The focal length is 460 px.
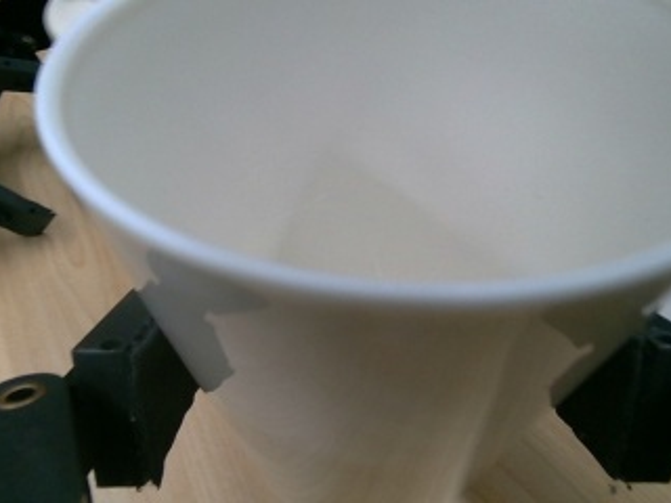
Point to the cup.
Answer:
[403, 210]

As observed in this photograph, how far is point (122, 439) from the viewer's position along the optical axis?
0.067 metres

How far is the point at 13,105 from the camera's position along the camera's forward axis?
1.084 feet

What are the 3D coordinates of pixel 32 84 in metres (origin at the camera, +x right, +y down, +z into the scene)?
(-0.183, -0.101, 0.268)

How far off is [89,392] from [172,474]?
13.1cm

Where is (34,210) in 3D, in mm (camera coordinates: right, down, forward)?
(-162, -22, 239)

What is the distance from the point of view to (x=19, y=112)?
326mm

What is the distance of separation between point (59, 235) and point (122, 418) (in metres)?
0.227

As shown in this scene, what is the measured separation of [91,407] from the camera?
6.7 centimetres

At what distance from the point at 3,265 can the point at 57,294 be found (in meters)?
0.041

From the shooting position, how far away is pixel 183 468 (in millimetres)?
177

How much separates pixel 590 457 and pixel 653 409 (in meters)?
0.142

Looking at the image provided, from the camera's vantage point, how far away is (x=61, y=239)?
0.823 ft

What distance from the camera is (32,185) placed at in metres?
0.280

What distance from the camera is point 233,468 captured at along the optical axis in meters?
0.179
